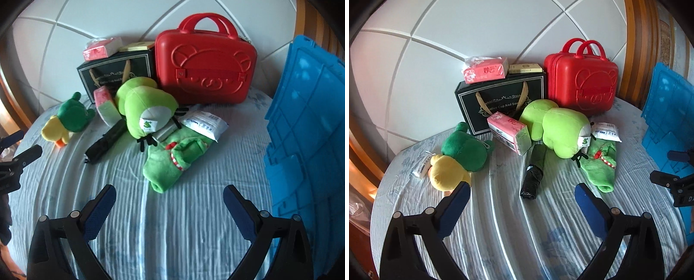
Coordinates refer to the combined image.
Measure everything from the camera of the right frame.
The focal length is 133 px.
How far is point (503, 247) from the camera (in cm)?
20.9
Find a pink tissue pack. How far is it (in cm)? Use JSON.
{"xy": [509, 132], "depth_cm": 31.9}
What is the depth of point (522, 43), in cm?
38.8
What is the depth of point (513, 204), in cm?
27.7
